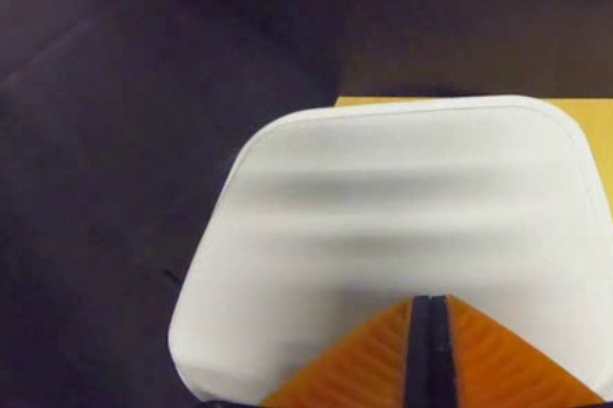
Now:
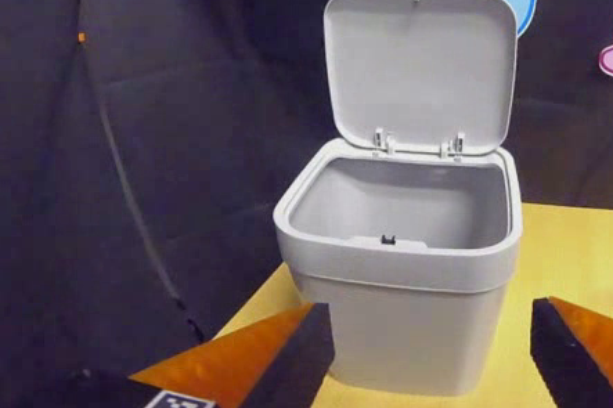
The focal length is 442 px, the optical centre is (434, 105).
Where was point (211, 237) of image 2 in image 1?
[198, 202]
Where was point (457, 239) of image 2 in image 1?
hidden
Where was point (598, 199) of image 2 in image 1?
out of view
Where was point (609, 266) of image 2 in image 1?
out of view
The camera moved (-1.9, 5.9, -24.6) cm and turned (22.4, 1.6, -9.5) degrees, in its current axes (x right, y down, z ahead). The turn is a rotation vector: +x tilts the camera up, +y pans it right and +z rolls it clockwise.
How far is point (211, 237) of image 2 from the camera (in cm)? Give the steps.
In image 1: (198, 202)
Lens distortion: too large to triangulate
Depth ≈ 83.3 cm
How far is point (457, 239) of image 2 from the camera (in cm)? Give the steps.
In image 1: hidden, so can't triangulate
Depth ≈ 53.1 cm
